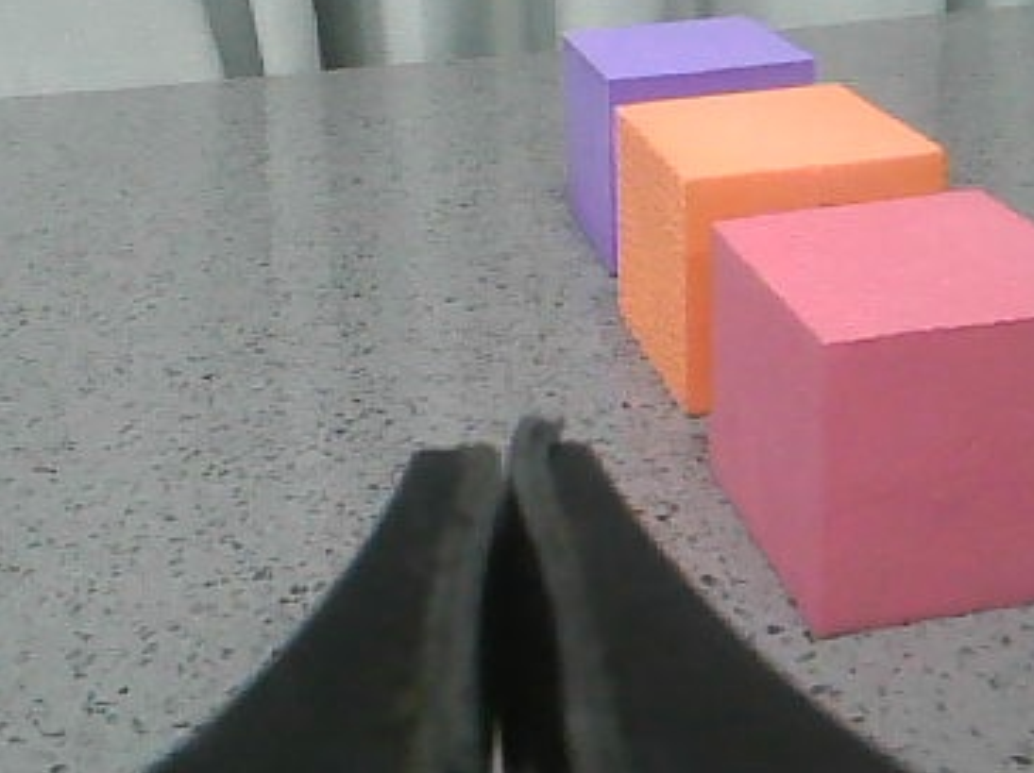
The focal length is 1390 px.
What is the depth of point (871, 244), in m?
0.267
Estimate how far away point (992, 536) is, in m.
0.248
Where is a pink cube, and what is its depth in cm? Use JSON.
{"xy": [933, 369], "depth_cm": 23.5}
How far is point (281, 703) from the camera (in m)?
0.076
